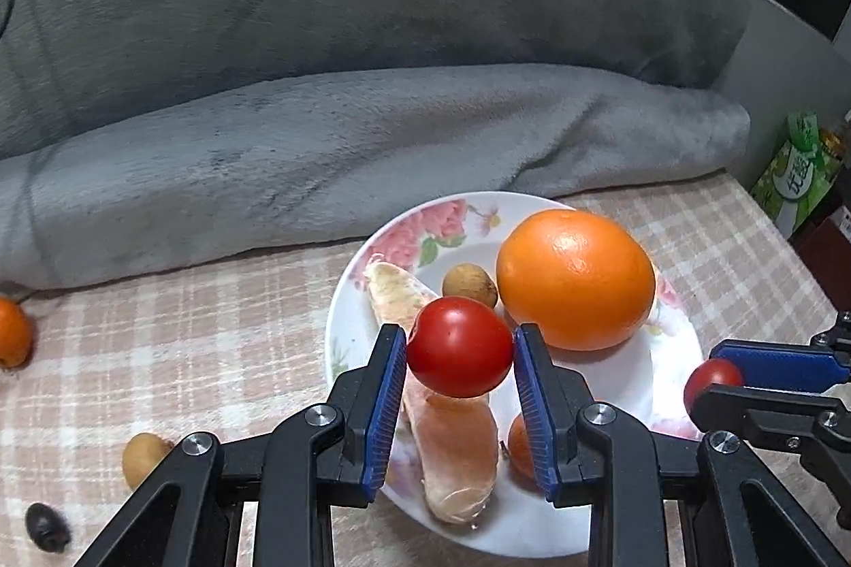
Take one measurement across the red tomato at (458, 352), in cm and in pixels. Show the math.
Real size ~ 3.0 cm
Edges: (442, 394), (479, 302)
Size in the image = sqrt((479 - 442)**2 + (394 - 302)**2) = 99 px
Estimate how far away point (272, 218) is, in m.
0.195
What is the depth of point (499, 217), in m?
0.226
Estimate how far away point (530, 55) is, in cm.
25.9
